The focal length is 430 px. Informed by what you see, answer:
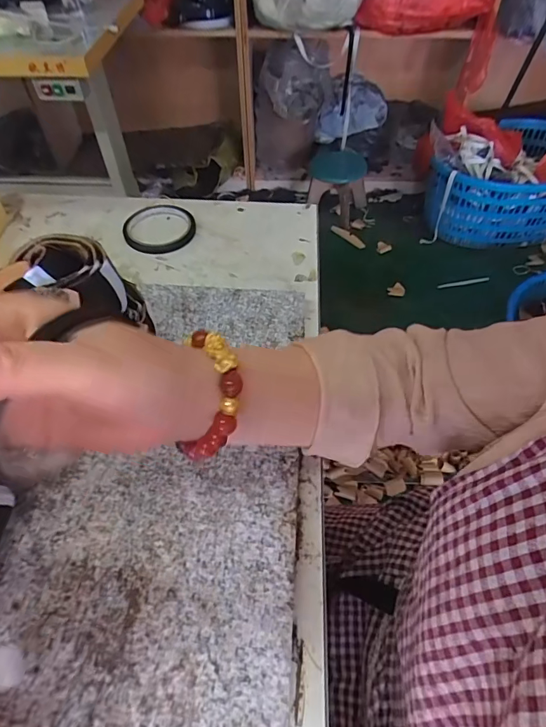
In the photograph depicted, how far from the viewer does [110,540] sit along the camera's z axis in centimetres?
31.9

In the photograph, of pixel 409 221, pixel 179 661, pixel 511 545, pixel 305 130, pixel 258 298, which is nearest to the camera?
pixel 511 545

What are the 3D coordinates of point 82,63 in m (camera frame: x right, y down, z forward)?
(-0.411, -0.646, 0.935)

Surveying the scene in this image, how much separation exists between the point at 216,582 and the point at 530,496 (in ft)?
0.684

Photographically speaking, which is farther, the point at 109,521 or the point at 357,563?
the point at 357,563

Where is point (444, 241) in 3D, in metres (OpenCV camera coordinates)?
(0.673, -0.480, 1.708)

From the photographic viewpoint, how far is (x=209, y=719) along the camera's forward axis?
0.259 metres

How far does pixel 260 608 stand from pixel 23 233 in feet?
1.748

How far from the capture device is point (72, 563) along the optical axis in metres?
0.309

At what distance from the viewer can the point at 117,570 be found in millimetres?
307

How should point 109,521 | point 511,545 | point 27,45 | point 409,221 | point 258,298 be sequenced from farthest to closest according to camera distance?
point 409,221
point 27,45
point 258,298
point 109,521
point 511,545

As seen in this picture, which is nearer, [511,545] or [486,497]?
[511,545]

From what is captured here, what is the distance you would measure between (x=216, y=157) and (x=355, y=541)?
61.96 inches

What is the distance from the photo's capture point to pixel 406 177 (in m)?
1.967

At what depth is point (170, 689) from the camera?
267 millimetres

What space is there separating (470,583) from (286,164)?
1.825 m

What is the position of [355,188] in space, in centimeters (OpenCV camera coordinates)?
(33.7, -71.6, 177.9)

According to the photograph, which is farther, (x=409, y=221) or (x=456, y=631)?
(x=409, y=221)

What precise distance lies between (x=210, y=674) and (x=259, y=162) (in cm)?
179.0

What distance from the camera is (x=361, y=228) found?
1783 mm

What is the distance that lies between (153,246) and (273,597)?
418 millimetres

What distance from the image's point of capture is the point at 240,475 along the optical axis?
1.144 feet

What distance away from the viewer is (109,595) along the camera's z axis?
0.975 ft
